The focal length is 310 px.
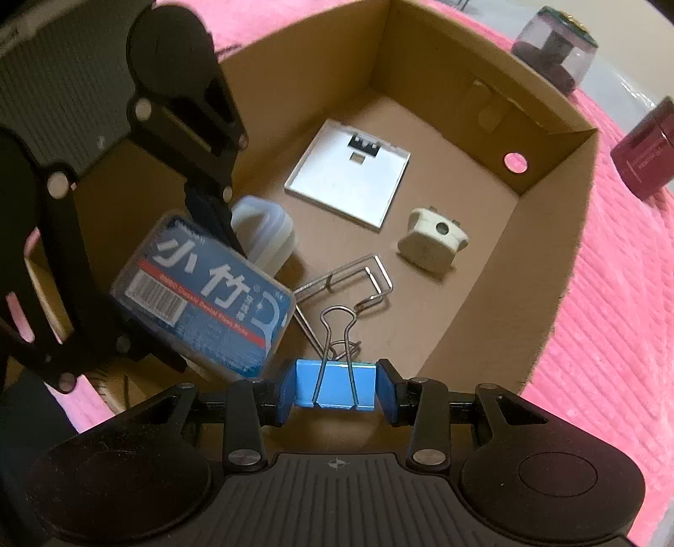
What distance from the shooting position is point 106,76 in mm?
62

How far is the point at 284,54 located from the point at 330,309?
188 millimetres

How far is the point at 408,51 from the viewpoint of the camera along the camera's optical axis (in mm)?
225

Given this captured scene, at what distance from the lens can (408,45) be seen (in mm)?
219

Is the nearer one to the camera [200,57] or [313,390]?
[200,57]

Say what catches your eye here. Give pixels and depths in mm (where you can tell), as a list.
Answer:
- cardboard box (547,219): 184 mm
- pink cloth (611,315)
- blue binder clip (335,385): 142 mm
- dark red jar (644,155)
- clear purple jar (556,50)

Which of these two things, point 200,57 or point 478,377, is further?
point 478,377

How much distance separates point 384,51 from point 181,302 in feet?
0.949

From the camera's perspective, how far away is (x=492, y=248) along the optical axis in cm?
26.4

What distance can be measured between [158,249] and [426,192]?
23.0 cm

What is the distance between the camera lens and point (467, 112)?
9.67 inches

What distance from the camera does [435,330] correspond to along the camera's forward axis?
0.785 ft

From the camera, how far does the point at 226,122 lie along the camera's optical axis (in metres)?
0.122

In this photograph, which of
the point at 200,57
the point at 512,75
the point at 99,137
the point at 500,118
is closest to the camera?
the point at 99,137

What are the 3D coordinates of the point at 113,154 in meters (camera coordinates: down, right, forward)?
(-0.066, -0.108, 0.114)

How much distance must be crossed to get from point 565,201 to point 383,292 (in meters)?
0.154

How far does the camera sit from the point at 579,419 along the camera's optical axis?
22.5 cm

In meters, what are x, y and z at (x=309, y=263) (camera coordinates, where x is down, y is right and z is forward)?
(-0.021, -0.020, 0.243)
